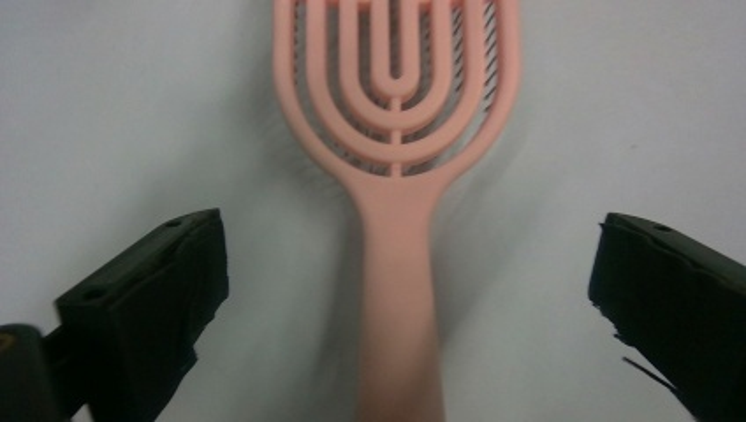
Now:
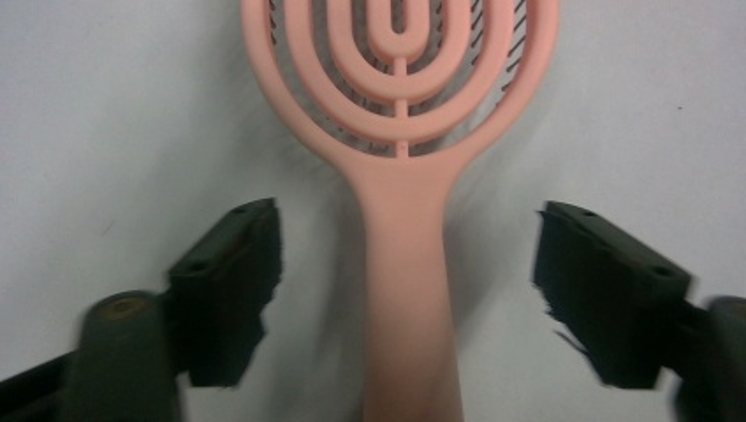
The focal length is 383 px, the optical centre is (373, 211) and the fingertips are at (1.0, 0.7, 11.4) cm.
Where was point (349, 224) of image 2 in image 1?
[353, 234]
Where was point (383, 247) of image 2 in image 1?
[377, 256]
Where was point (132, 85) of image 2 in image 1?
[175, 115]
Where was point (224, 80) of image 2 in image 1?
[252, 112]
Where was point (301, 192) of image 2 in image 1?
[312, 206]
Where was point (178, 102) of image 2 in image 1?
[212, 130]
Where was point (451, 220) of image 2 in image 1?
[440, 233]
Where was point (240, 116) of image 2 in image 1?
[262, 142]
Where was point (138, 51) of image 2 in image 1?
[182, 88]
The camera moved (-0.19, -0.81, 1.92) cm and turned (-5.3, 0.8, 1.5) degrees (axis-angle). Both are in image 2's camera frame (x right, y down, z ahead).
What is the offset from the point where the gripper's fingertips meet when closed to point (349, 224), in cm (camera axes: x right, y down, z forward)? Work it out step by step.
In image 1: (353, 234)
Lens distortion: small
Without the rotation = (353, 234) rotated by (5.3, -0.8, -1.5) degrees = (348, 199)
Parallax in y = 199 - 224 = -25 px
Pixels from centre = 199 - 211 = -12 px
Depth = (focal length * move down - pixels from centre * move ahead) / parallax = (383 * (-0.81) - (-12) * 1.92) / (-25) = (-310.23 - (-23.04)) / (-25) = -287.19 / (-25) = 11.5 cm
Right of the camera = (x - centre x) * depth / focal length = (349 - 373) * 11.5 / 383 = -0.7 cm
Down from the camera = (y - centre y) * depth / focal length = (224 - 211) * 11.5 / 383 = 0.4 cm
From the fingertips = (right, down, depth) - fingertips = (-0.7, 0.4, 11.5) - (1.0, 0.7, 11.4) = (-1.7, -0.3, 0.1) cm
Would the fingertips close on that exact spot? yes
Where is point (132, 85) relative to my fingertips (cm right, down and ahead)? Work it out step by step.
In image 1: (175, 115)
Lens distortion: small
Without the rotation = (175, 115) rotated by (5.3, -0.8, -1.5) degrees = (160, 81)
Parallax in x = 160 - 132 = 28 px
Pixels from centre = 160 - 373 = -213 px
Depth = (focal length * move right - pixels from centre * move ahead) / parallax = (383 * (-0.19) - (-213) * 1.92) / 28 = (-72.77 - (-408.96)) / 28 = 336.19 / 28 = 12.0 cm
Right of the camera = (x - centre x) * depth / focal length = (132 - 373) * 12.0 / 383 = -7.6 cm
Down from the camera = (y - centre y) * depth / focal length = (85 - 211) * 12.0 / 383 = -3.9 cm
From the fingertips = (right, down, depth) - fingertips = (-7.6, -3.9, 12.0) - (1.0, 0.7, 11.4) = (-8.6, -4.6, 0.6) cm
Would the fingertips close on that exact spot? no
